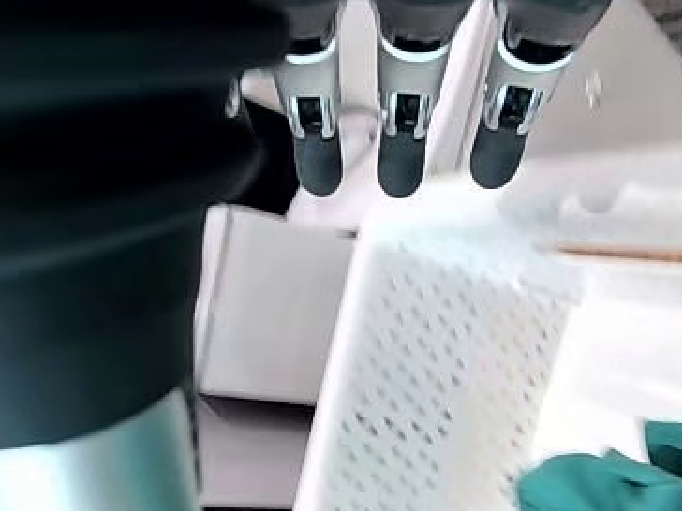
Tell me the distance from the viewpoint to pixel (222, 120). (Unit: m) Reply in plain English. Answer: Its depth is about 0.066 m.
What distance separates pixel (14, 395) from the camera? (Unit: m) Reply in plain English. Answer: I'd say 0.063 m.
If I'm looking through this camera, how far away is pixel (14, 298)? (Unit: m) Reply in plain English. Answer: Roughly 0.058 m from the viewpoint.
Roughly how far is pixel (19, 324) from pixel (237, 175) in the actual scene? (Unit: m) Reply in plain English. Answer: I'd say 0.028 m.
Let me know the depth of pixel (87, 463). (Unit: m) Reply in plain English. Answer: Maybe 0.069 m.
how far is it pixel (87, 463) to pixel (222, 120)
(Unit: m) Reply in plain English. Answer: It comes to 0.045 m.
